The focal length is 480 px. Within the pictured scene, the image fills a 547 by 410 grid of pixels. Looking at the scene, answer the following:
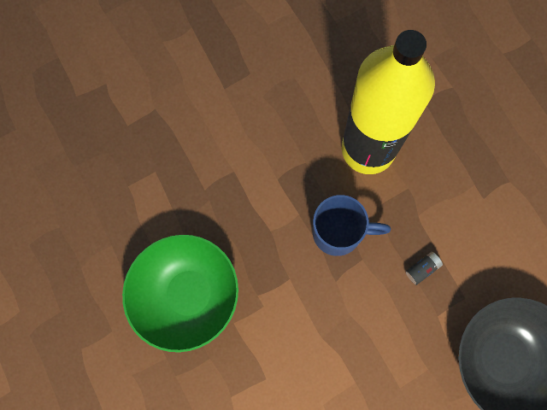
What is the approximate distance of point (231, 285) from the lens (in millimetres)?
698

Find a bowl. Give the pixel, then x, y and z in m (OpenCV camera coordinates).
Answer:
(180,293), at (-0.138, 0.132, 0.726)

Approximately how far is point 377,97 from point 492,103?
35.3cm

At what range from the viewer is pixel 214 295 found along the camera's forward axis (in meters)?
0.721

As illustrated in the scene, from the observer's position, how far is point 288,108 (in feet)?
2.565

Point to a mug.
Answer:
(343,225)

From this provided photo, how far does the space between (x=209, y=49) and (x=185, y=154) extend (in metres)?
0.186

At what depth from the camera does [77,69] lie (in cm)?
81.9

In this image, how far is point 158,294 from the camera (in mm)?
726

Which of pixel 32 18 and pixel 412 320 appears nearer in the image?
pixel 412 320

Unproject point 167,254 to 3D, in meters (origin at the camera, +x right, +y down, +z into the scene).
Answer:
(-0.157, 0.073, 0.720)

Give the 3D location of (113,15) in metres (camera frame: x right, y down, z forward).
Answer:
(-0.273, -0.324, 0.837)

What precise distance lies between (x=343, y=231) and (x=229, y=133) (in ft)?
0.795

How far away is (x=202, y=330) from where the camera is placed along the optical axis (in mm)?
698

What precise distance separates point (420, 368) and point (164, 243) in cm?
41.5

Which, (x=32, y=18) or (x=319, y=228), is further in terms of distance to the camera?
(x=32, y=18)

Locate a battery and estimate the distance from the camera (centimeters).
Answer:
[424, 268], 68.8 centimeters

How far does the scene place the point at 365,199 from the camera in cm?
74.2

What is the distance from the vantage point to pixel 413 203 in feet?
2.414
